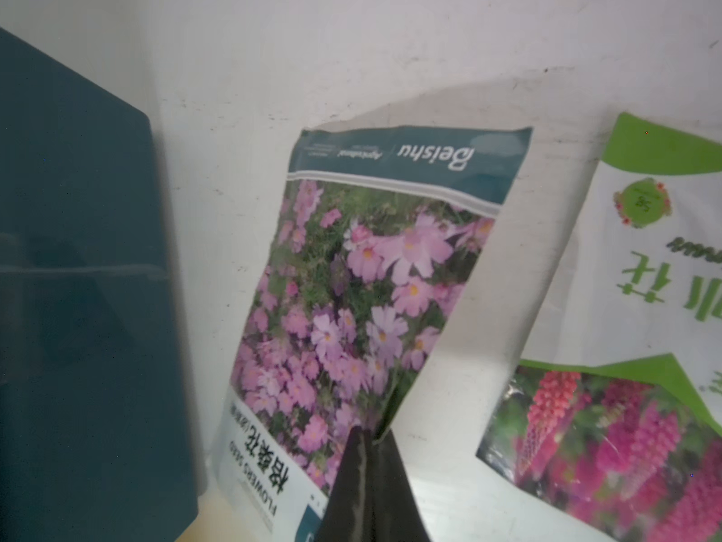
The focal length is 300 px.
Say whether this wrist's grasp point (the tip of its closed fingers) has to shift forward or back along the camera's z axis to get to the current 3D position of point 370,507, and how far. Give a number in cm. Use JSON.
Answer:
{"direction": "back", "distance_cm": 2.9}

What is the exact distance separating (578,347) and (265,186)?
158mm

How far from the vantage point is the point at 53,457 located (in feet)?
0.338

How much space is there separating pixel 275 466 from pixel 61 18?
0.905 ft

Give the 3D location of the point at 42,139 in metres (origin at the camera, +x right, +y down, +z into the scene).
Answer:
(-0.118, -0.045, 0.113)

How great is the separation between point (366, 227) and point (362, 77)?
0.263 ft

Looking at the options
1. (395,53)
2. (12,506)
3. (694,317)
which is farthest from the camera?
(395,53)

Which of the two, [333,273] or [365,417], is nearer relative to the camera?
[365,417]

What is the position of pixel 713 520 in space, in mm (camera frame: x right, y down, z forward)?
(130, 86, 111)

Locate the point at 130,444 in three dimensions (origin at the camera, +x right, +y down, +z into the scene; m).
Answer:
(-0.096, 0.068, 0.128)

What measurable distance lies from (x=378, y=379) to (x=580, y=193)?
0.362 feet

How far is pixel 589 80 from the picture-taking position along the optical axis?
12.6 cm

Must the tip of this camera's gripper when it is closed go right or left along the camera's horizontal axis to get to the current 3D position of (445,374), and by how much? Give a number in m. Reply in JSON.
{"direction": "right", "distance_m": 0.037}

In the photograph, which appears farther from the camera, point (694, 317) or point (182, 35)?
point (182, 35)

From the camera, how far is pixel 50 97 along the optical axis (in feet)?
0.387

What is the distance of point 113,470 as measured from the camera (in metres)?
0.120

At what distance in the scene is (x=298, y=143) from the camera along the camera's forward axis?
5.74 inches

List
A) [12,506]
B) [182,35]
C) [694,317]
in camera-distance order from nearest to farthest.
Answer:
[12,506], [694,317], [182,35]

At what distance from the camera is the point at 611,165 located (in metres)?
0.123

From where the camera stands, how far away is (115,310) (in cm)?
13.0

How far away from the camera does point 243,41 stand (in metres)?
0.162

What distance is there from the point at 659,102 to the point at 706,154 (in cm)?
2.6

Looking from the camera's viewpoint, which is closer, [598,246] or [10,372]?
[10,372]

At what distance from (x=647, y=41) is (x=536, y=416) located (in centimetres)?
15.0

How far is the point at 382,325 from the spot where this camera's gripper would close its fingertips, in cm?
3.5

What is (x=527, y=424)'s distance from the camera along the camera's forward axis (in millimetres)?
126

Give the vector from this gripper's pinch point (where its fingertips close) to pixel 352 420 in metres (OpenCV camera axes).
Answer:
(-0.004, -0.003, 0.008)
